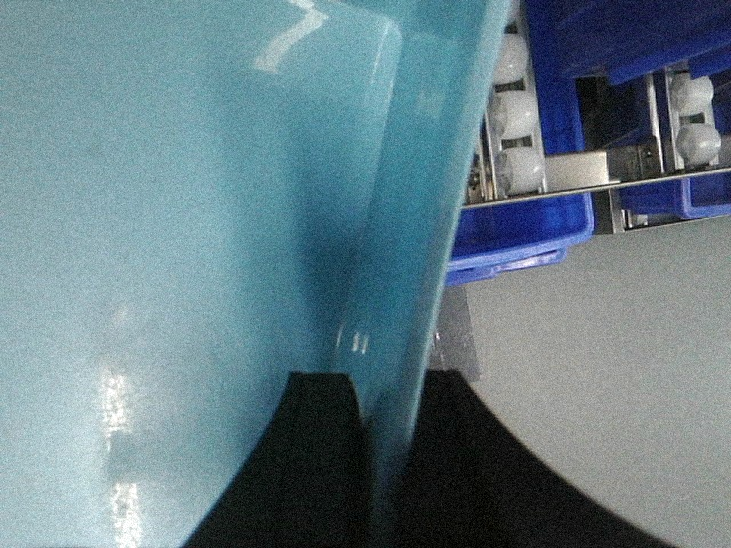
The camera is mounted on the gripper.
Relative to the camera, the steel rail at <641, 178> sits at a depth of 0.374 metres.
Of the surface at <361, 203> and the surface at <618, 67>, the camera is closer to the surface at <361, 203>.
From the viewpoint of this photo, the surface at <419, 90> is 0.152 metres away.
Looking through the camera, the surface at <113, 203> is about 0.160 metres away.
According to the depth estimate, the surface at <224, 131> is 0.161 metres from the camera.
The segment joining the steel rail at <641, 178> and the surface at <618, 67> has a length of 0.080 metres.
